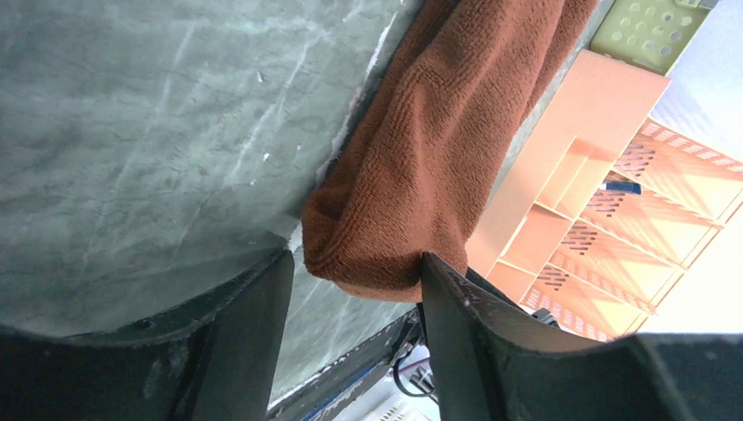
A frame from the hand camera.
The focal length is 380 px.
What sign is the pale green basket located at (648, 28)'s horizontal offset from centre if rightward counts as positive, positive or negative?
=> positive
A vertical line starts at the photo's centre and slides sideways. To reach a side edge without ever crossing the pale green basket located at (648, 28), which way should it slide, left or right?
=> left
